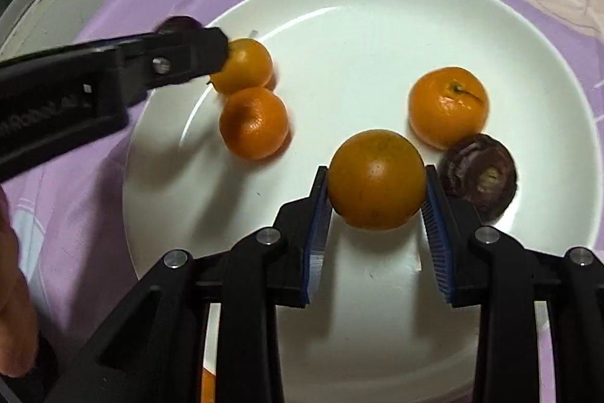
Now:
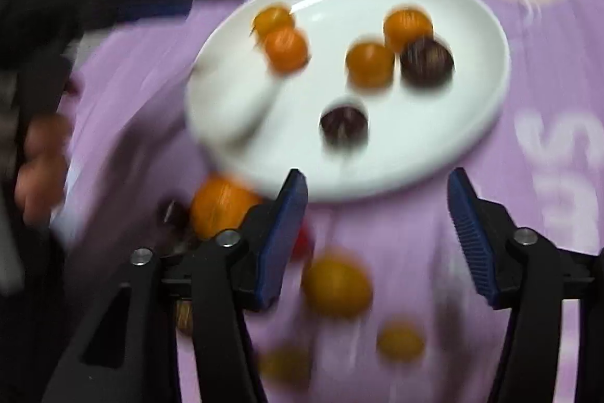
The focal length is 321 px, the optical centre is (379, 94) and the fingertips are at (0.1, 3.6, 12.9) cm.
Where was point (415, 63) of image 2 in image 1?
[460, 189]
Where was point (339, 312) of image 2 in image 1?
out of view
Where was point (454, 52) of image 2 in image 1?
[515, 146]
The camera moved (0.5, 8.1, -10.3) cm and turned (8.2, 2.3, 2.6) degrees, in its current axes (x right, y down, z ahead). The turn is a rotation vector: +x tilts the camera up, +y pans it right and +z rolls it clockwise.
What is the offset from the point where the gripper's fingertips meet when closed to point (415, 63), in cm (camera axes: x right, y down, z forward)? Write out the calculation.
In image 1: (460, 189)
Lens distortion: small
With the camera's turn undone = (460, 189) rotated by (-8.2, -2.3, -2.6) degrees = (456, 237)
Parallax in y = 237 - 63 = 174 px
Pixels from centre = 237 - 94 = 143 px
Depth = (focal length × move down - pixels from centre × move ahead) / parallax = (321 × 8.1 - 143 × (-10.3)) / 174 = (2600.1 - (-1472.9)) / 174 = 4073 / 174 = 23.4 cm
Right of the camera = (x - centre x) × depth / focal length = (415 - 379) × 23.4 / 321 = 2.6 cm
Down from the camera = (y - centre y) × depth / focal length = (63 - 94) × 23.4 / 321 = -2.3 cm
Offset = (right, down, depth) - fingertips = (2.6, -2.3, 23.4) - (0.1, 3.6, 12.9) = (2.5, -5.9, 10.5) cm
If I closed now, would that point be between the fingertips? no
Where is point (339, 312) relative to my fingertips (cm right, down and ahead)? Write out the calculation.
In image 1: out of view, so can't triangulate
Depth ≈ 12.8 cm
Right of the camera ≈ -1.9 cm
Down from the camera ≈ 10.5 cm
Offset = (right, down, depth) - fingertips = (-1.9, 10.5, 12.8) - (0.1, 3.6, 12.9) = (-2.0, 6.9, -0.1) cm
If I closed now, would that point be between the fingertips? no
